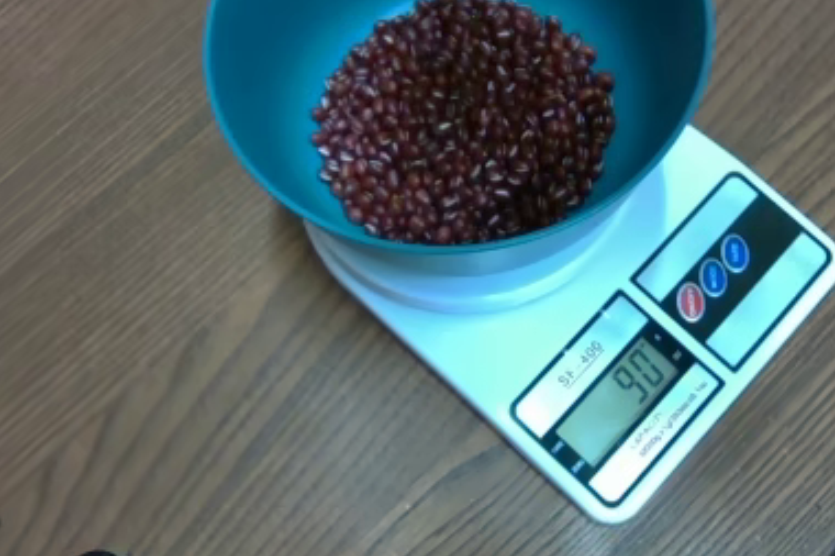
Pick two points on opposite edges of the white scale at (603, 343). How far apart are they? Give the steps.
Actual size ≈ 15.0 cm
Edge pixels: (453, 387), (694, 130)
Apparent size = √((694 - 453)² + (387 - 130)²) = 352 px
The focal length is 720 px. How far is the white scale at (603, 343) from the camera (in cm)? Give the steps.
Distance from the camera = focal length · actual size / apparent size = 720 · 15.0 / 352 = 30.7 cm
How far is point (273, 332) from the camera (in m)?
0.31
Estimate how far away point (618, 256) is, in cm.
28.9
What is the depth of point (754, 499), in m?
0.28
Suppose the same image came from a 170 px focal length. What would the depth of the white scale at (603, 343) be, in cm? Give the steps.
Distance from the camera = focal length · actual size / apparent size = 170 · 15.0 / 352 = 7.2 cm
